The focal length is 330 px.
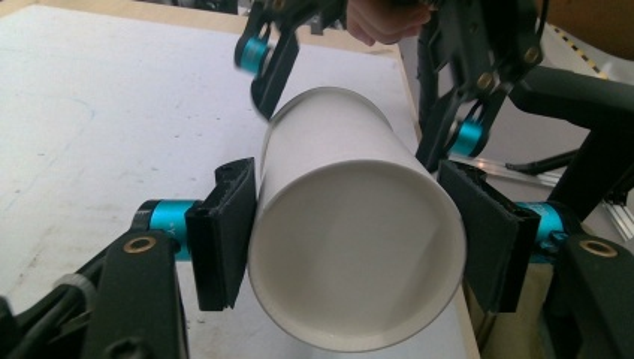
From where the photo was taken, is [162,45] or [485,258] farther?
[162,45]

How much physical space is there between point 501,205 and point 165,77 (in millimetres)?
362

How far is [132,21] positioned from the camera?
435 mm

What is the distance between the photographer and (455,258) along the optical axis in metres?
0.085

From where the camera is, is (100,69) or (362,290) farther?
(100,69)

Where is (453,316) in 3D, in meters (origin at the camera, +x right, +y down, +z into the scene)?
(0.085, 0.085, 0.201)

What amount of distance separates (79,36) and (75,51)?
0.039 meters

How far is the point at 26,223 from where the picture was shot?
0.690ft

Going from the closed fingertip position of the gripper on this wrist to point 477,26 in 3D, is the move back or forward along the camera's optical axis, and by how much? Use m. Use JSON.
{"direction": "forward", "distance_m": 0.025}

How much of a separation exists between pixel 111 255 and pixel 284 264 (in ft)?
0.127

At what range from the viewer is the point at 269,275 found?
0.084 meters

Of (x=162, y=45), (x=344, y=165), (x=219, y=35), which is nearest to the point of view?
(x=344, y=165)

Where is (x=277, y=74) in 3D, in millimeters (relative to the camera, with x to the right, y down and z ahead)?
(-19, -50, 154)

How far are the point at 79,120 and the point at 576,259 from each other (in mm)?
349

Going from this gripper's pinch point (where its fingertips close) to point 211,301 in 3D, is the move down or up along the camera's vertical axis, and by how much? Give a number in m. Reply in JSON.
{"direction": "down", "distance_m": 0.023}

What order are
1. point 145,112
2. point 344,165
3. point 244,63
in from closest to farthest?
point 344,165 < point 244,63 < point 145,112

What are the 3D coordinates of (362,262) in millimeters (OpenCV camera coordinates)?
(12, 22, 85)

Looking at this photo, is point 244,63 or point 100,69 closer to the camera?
point 244,63

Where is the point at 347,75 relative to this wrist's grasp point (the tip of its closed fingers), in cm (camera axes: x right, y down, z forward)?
(2.8, -13.6, 28.9)

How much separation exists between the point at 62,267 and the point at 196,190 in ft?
0.304

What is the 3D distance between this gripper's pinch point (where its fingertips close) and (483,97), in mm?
81

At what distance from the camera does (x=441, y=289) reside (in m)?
0.087

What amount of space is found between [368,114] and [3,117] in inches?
12.88

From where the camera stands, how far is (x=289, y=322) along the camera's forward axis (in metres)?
0.087

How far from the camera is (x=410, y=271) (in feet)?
0.282

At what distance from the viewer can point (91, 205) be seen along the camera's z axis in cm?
22.6

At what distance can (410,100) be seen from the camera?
1.240ft
